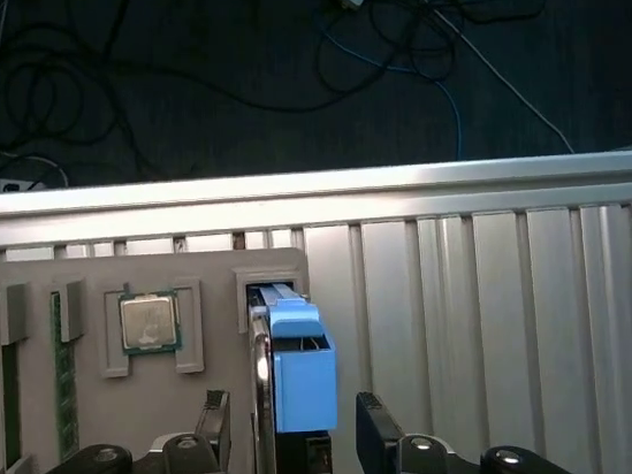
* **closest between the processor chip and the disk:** disk
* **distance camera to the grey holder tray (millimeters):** 298
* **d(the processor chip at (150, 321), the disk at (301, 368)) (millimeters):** 159
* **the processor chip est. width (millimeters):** 34
